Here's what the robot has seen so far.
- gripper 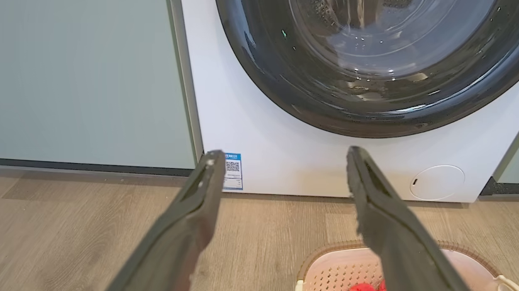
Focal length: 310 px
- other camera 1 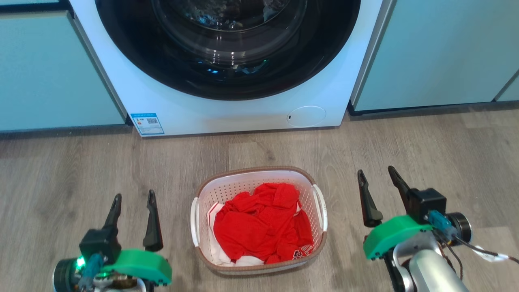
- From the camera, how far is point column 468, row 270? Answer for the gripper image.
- 44.1 cm
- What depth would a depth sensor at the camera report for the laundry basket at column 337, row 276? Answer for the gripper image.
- 49.4 cm
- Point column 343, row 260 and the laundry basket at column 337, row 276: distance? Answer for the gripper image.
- 3.4 cm
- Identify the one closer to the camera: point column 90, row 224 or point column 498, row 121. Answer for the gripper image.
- point column 498, row 121
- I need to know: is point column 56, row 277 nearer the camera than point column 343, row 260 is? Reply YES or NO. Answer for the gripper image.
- NO
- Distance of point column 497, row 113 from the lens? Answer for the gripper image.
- 50.4 cm
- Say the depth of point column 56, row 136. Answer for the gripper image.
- 65.6 cm
